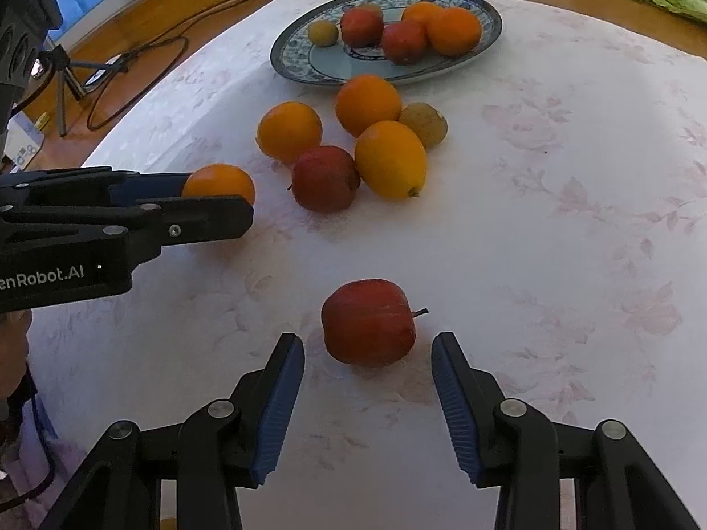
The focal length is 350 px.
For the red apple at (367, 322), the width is 3 centimeters.
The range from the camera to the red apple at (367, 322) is 11 centimeters.
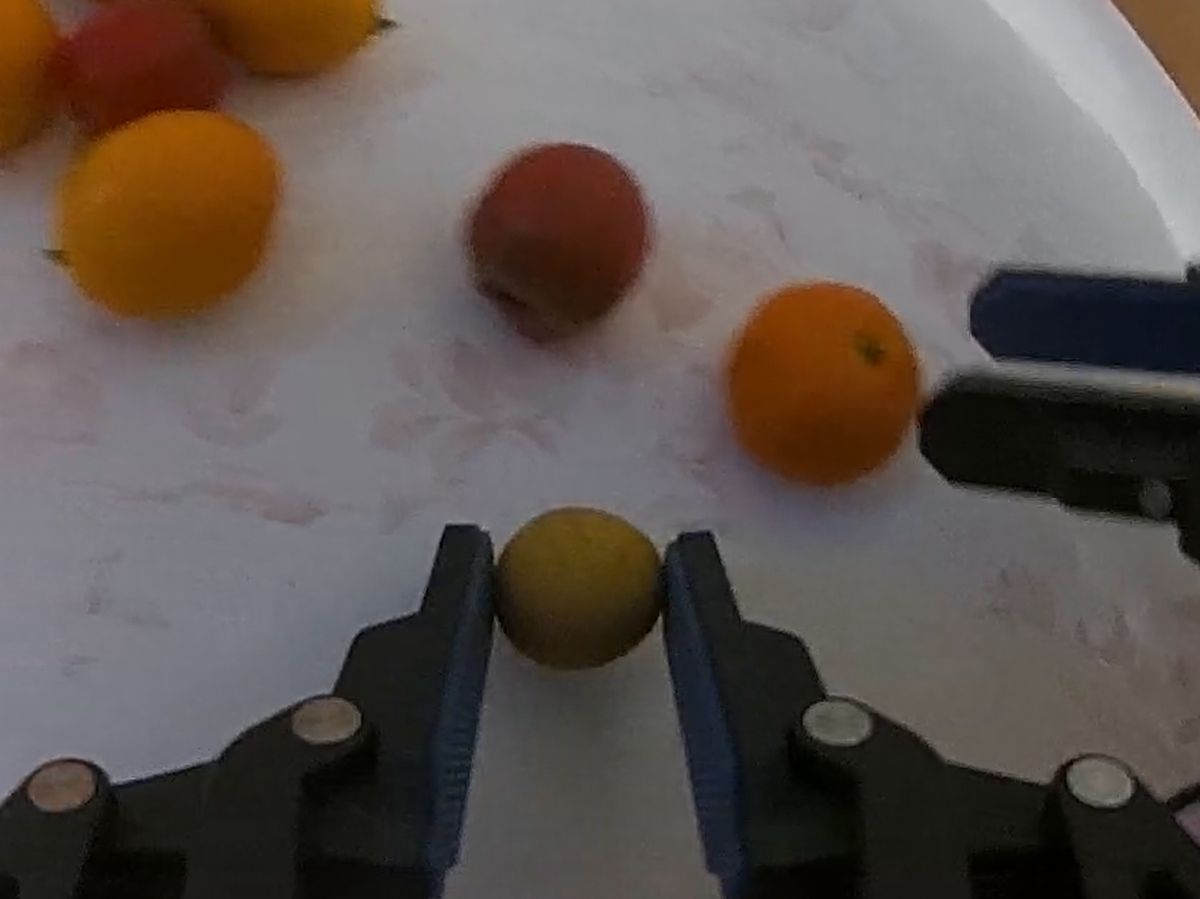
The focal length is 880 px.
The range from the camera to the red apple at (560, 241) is 14 centimeters.
